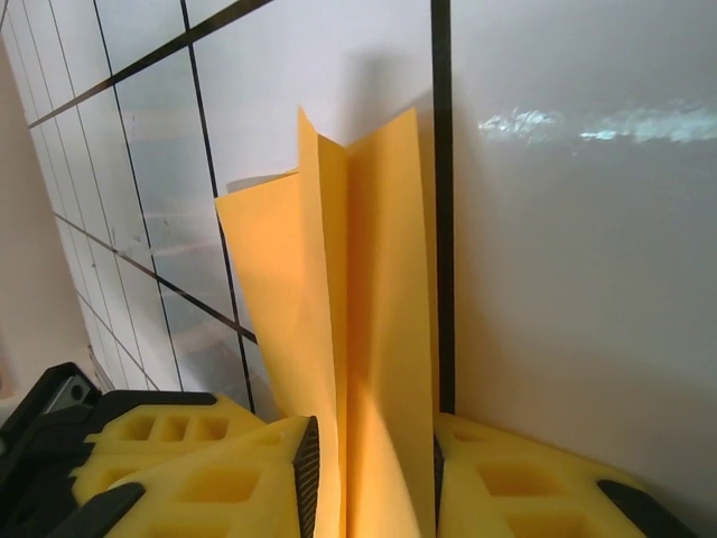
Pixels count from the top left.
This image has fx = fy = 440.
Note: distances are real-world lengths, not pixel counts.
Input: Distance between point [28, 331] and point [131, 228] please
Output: 45.9 centimetres
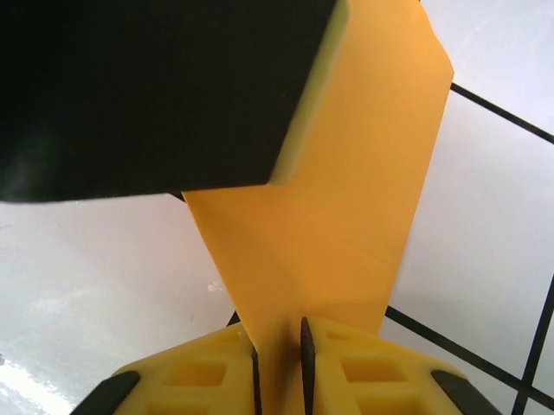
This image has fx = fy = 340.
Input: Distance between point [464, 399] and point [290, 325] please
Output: 5.0 centimetres
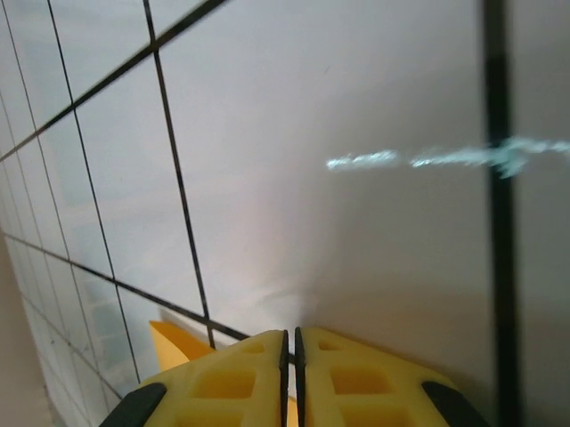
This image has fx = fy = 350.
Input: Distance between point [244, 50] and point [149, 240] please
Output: 9.9 centimetres
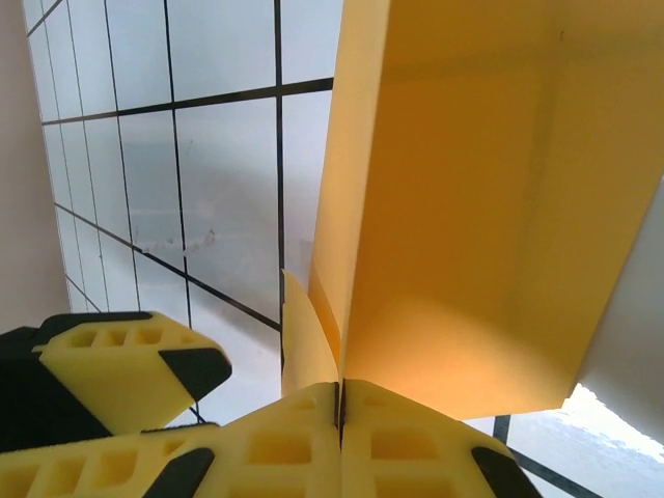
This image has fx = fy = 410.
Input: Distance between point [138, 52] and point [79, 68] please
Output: 14.6 centimetres
